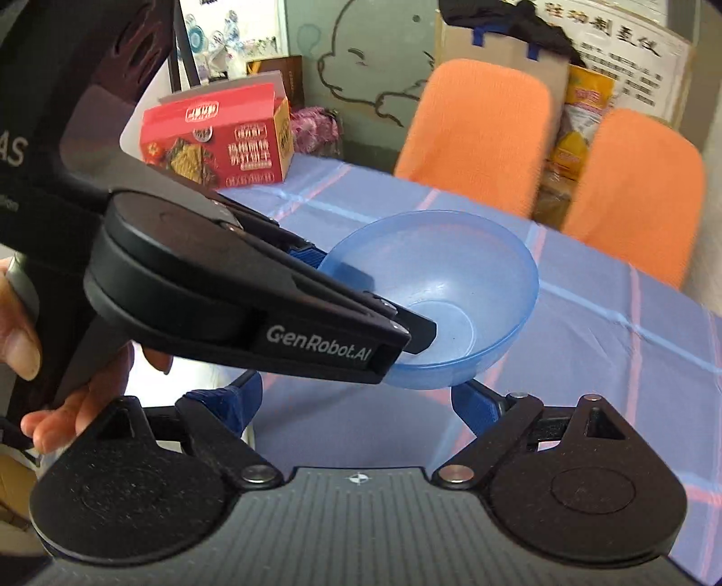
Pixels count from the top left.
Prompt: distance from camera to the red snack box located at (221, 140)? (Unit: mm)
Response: Approx. 412 mm.

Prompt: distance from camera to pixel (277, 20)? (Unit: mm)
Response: Approx. 1233 mm.

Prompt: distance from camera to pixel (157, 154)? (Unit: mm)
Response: Approx. 410 mm.

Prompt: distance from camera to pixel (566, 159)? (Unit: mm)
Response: Approx. 891 mm.

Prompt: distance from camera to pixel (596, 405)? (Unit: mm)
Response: Approx. 77 mm.

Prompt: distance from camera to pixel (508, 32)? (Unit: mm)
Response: Approx. 695 mm.

